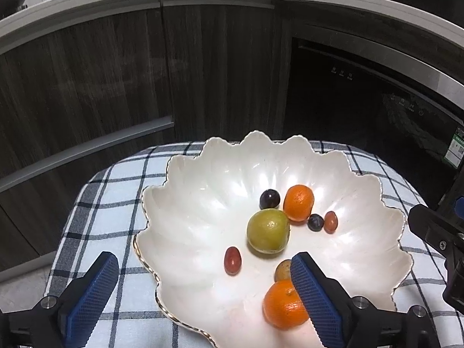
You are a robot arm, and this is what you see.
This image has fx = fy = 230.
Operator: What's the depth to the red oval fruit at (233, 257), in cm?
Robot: Close to 23.1 cm.
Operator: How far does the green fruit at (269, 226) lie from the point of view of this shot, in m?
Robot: It's roughly 0.223 m from the lens.
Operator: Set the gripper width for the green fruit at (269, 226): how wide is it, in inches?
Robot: Probably around 1.8 in.
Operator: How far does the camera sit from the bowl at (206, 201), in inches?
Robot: The depth is 11.5 in.
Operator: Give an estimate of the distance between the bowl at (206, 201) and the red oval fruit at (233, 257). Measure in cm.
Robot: It's about 8.6 cm.
